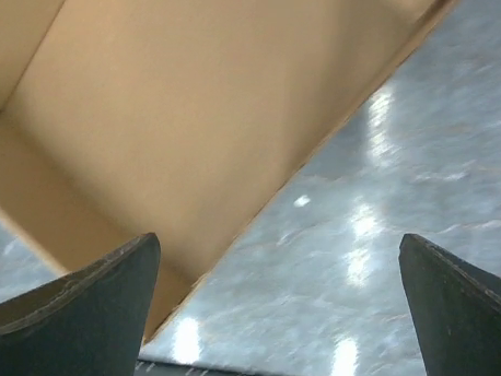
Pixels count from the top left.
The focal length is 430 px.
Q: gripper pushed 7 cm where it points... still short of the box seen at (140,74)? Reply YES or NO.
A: YES.
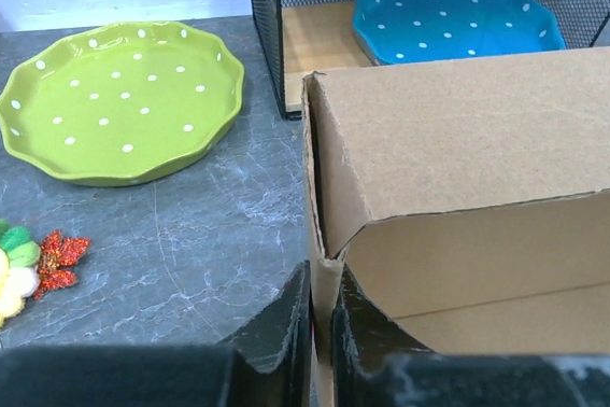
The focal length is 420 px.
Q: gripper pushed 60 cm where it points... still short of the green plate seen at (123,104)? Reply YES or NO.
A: NO.
